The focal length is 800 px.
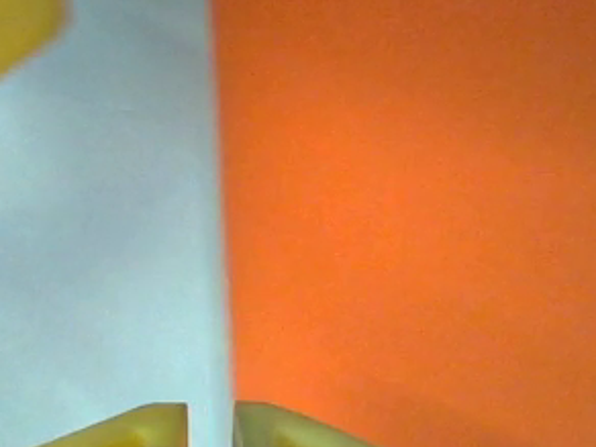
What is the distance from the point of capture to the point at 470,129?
0.137m

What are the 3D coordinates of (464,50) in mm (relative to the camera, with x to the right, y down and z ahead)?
(27, -29, 134)

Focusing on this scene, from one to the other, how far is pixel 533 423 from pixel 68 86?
14.5 cm

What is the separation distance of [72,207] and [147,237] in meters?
0.036

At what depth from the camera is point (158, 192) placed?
0.199 m

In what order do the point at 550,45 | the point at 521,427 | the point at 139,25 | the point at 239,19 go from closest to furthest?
the point at 550,45, the point at 521,427, the point at 239,19, the point at 139,25

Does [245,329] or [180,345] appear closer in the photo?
[245,329]

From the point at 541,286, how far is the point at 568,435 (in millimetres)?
25

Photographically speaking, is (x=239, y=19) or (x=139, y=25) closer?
(x=239, y=19)

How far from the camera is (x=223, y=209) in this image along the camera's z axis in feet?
0.604

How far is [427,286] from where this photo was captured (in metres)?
0.151

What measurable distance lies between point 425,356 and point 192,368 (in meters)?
0.073

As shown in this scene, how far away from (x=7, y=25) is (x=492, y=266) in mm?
89

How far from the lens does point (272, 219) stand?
174 millimetres

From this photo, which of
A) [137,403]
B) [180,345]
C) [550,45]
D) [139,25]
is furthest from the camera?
[137,403]

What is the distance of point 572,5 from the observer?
12.0 cm

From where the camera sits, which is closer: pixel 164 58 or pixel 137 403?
pixel 164 58

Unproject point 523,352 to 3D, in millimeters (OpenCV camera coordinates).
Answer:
(37, 21, 141)

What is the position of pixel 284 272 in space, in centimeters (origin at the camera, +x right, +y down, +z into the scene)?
(-0.3, 1.0, 17.5)

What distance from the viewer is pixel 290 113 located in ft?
0.533

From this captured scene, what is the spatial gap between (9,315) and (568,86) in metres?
0.214

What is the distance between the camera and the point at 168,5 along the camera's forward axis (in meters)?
0.180

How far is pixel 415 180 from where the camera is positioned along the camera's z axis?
0.147 meters
